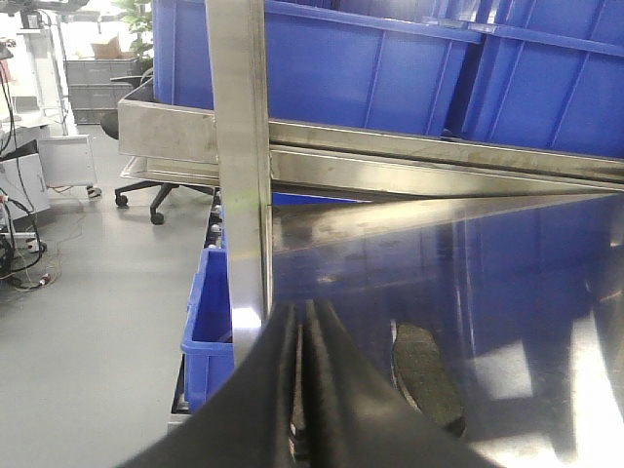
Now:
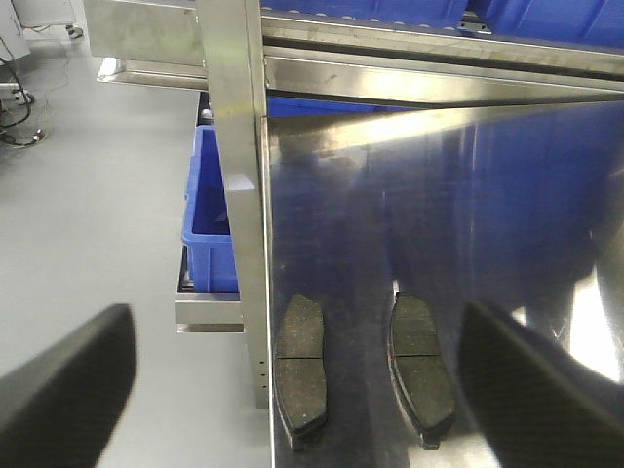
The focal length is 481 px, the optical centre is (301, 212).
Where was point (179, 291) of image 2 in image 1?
[173, 412]
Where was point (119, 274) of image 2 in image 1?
[107, 416]
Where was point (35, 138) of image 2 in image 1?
[41, 282]
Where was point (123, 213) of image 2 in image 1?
[119, 352]
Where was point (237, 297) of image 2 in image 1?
hidden
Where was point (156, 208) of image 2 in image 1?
[154, 347]
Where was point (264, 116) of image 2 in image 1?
[269, 204]
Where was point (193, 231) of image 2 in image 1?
[193, 339]
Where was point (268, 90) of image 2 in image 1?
[273, 180]
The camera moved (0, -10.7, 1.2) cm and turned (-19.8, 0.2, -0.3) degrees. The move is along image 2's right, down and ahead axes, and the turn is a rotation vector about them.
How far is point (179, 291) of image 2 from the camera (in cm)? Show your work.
In image 1: (173, 412)
Lens distortion: small
Corrected for the turn = (173, 412) rotated by (19.8, -0.2, 0.3) degrees = (180, 235)
Shift in y = 235 - 291 = -56 px
Pixels from centre = 235 - 212 = 23 px
Depth = (focal length * move down - pixels from centre * move ahead) / shift = (481 * (-10.7) - 23 * 1.2) / (-56) = (-5146.7 - 27.6) / (-56) = -5174.3 / (-56) = 92.4 cm
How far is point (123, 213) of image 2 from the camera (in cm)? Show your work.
In image 1: (119, 352)
Lens distortion: small
Corrected for the turn = (119, 352) rotated by (19.8, -0.2, 0.3) degrees = (124, 181)
Shift in y = 181 - 213 = -32 px
Pixels from centre = 181 - 212 = -31 px
Depth = (focal length * move down - pixels from centre * move ahead) / shift = (481 * (-10.7) - (-31) * 1.2) / (-32) = (-5146.7 - (-37.2)) / (-32) = -5109.5 / (-32) = 159.7 cm
